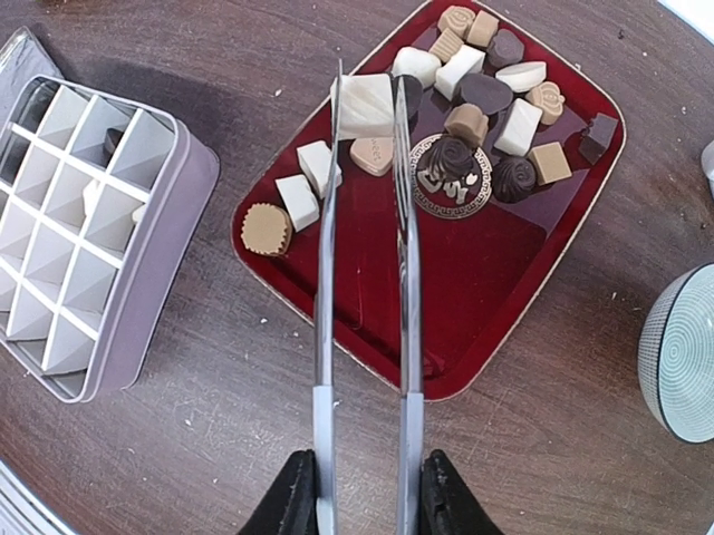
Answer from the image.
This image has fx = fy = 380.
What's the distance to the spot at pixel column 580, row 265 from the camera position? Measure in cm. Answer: 22.0 cm
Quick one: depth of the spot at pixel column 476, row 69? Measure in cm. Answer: 21.6 cm
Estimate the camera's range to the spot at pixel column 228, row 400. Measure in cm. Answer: 22.0 cm
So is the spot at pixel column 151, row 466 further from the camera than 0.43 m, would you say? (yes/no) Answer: no
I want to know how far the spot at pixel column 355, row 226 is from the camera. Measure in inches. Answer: 8.9 in
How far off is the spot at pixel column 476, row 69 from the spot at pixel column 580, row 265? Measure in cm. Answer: 14.5 cm
